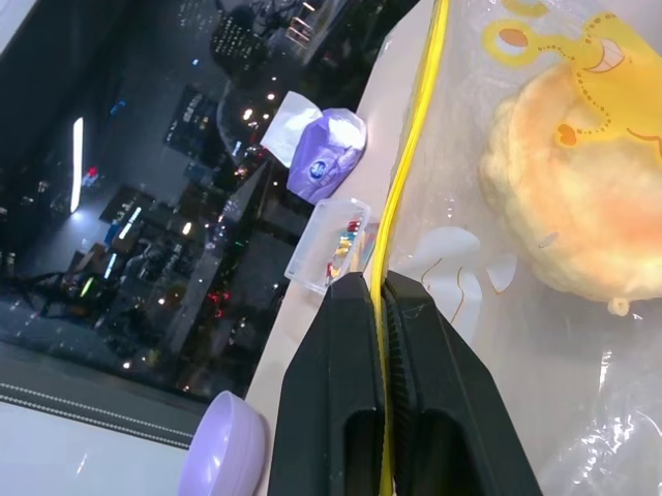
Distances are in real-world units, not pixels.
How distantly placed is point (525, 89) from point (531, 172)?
0.101 feet

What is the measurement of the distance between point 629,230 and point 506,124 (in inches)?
2.36

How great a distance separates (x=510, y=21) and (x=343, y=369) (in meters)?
0.149

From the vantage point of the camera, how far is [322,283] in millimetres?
447

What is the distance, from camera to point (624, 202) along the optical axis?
14.7cm

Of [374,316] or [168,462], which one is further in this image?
[168,462]

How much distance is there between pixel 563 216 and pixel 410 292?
94 millimetres

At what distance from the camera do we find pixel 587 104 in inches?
5.82

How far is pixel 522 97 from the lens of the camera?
14.3cm

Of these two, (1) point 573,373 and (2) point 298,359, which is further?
(1) point 573,373

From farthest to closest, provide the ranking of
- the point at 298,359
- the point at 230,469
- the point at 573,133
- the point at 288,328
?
the point at 288,328
the point at 230,469
the point at 573,133
the point at 298,359

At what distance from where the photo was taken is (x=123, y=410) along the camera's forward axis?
2.010 ft

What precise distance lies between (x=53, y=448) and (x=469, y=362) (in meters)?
0.695

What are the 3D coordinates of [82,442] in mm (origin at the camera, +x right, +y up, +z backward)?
(-356, -275, -577)

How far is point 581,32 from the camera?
0.151 m

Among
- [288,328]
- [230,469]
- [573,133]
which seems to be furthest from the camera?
[288,328]

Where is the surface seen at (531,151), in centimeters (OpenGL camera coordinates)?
(6.9, 3.5, -14.1)

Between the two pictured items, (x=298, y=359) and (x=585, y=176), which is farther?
(x=585, y=176)

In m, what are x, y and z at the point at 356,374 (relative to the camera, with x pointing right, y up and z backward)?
(0.004, -0.019, -0.063)

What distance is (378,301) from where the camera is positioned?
0.266ft

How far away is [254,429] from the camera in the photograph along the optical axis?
38.8cm

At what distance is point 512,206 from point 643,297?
0.059 m

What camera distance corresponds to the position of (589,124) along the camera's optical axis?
14.8cm
